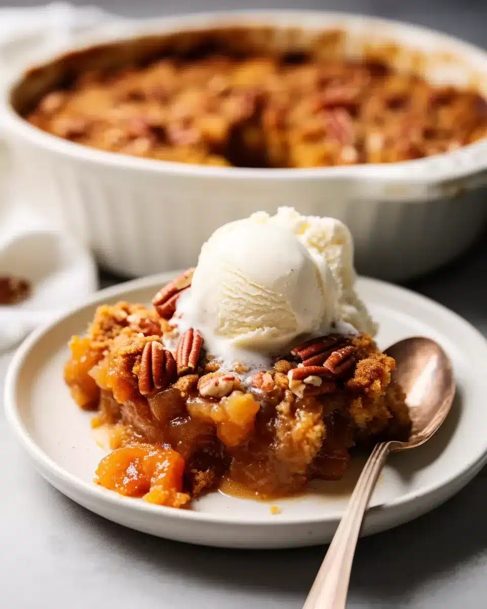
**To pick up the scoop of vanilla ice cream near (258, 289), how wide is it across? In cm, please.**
5.6 centimeters or so.

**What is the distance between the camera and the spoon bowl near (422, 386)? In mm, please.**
Its depth is about 463 millimeters.

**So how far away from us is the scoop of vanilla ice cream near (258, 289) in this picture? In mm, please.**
That's 433 millimeters.

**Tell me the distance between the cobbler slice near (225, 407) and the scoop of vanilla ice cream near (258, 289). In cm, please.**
Around 4.7 centimeters, point to point.

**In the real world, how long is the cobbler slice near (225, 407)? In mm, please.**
Roughly 118 millimeters.

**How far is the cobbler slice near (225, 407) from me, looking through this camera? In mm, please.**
I'd estimate 413 millimeters.

